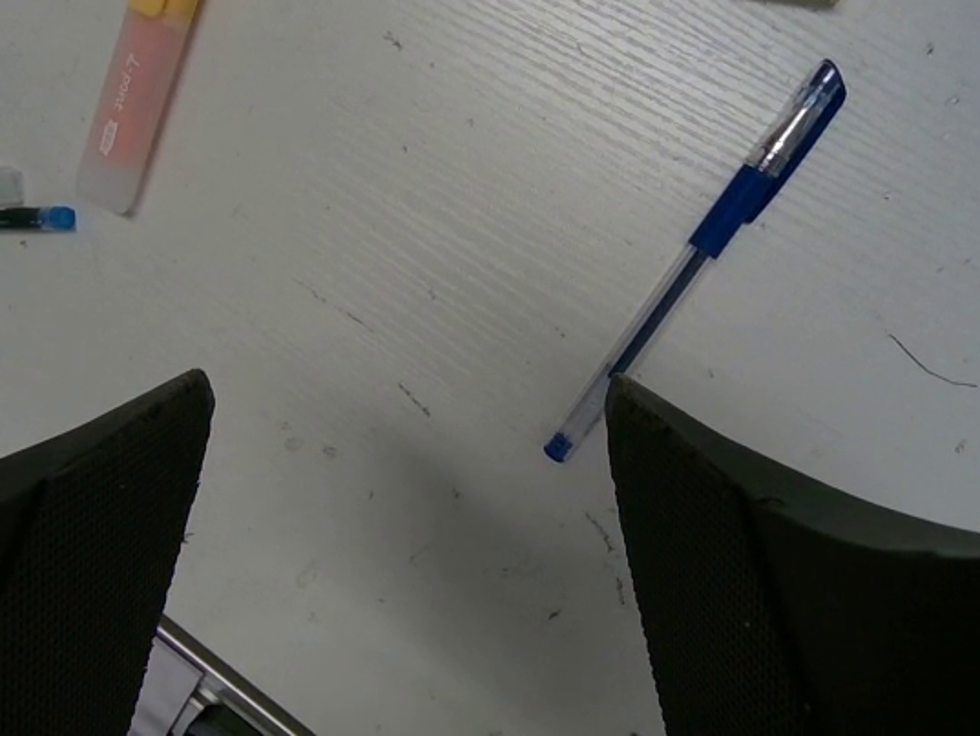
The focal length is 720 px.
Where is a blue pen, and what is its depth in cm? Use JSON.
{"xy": [820, 97], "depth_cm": 20.9}
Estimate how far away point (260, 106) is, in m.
0.26
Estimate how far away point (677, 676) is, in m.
0.10
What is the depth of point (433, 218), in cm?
25.1
